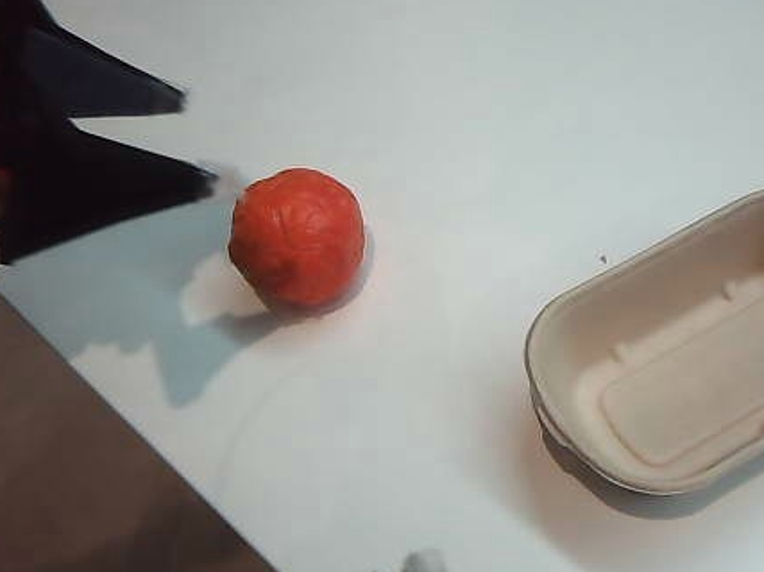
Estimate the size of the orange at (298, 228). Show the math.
Actual size ~ 7.5 cm
Edge pixels: (289, 302), (306, 168)
Apparent size = sqrt((306 - 289)**2 + (302 - 168)**2) = 135 px
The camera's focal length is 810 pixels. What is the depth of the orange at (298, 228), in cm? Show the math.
Distance from the camera = focal length * actual size / apparent size = 810 * 7.5 / 135 = 45.0 cm
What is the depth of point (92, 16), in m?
0.700
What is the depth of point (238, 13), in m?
0.670
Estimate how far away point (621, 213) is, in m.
0.483
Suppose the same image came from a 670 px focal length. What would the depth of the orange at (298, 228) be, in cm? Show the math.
Distance from the camera = focal length * actual size / apparent size = 670 * 7.5 / 135 = 37.2 cm
